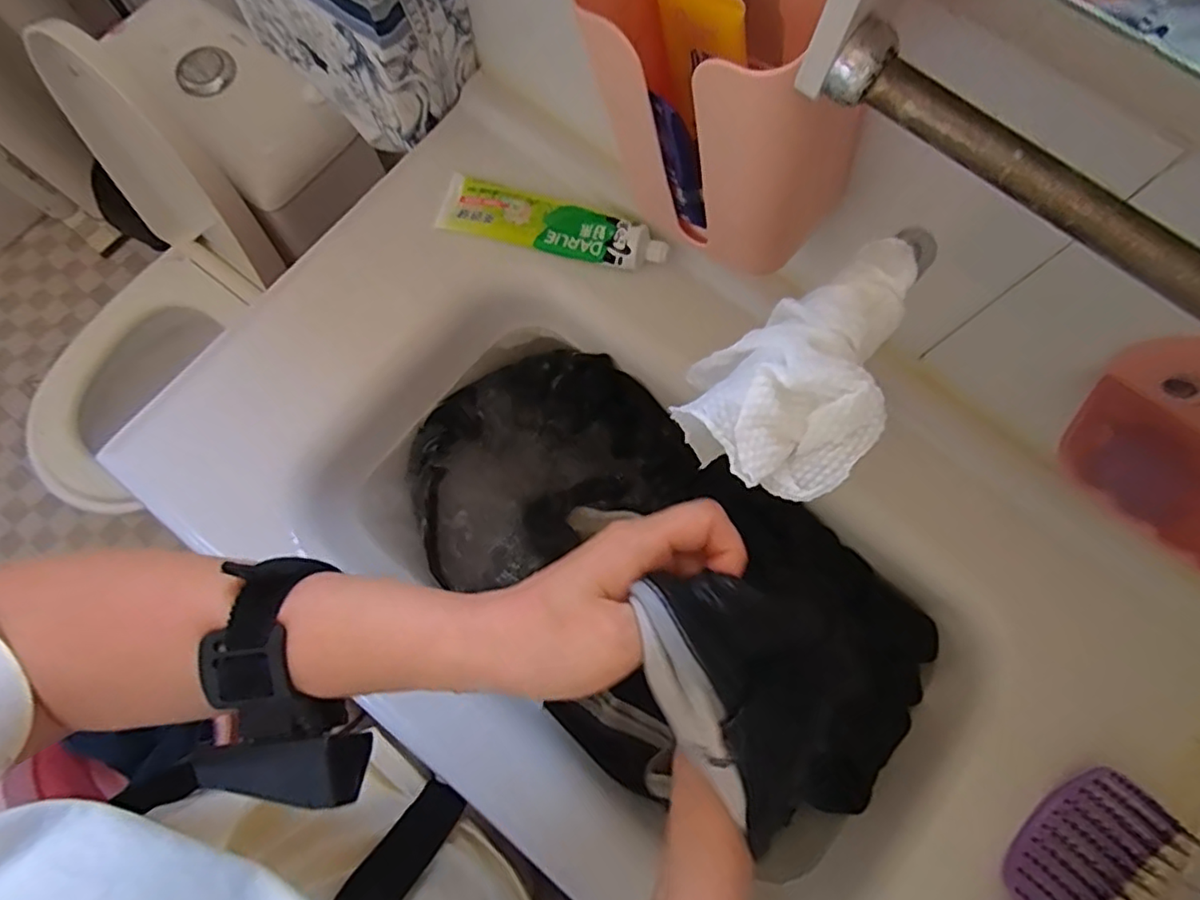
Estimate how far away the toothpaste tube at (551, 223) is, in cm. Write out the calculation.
Opposite edges: (444, 200), (667, 253)
True size ~ 20.1 cm
Apparent size = sqrt((667 - 444)**2 + (253 - 200)**2) = 229 px
Focal length ~ 620 px
Depth = focal length * true size / apparent size = 620 * 20.1 / 229 = 54.4 cm
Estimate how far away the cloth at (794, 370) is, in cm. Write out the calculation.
Opposite edges: (685, 440), (919, 266)
True size ~ 12.2 cm
Apparent size = sqrt((919 - 685)**2 + (440 - 266)**2) = 292 px
Depth = focal length * true size / apparent size = 620 * 12.2 / 292 = 25.9 cm
